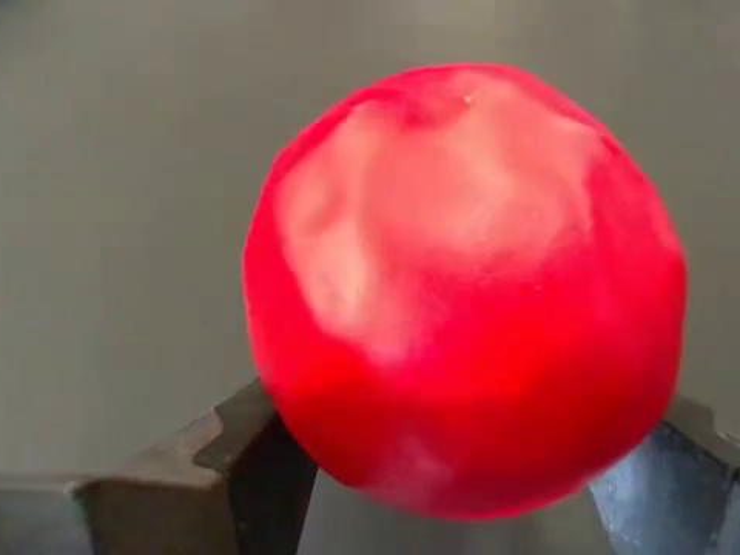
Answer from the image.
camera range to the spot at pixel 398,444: 2.4 in
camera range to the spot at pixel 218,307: 7.2 in
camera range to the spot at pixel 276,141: 8.9 in
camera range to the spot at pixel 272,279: 2.7 in
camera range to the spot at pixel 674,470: 2.4 in
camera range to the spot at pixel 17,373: 6.9 in
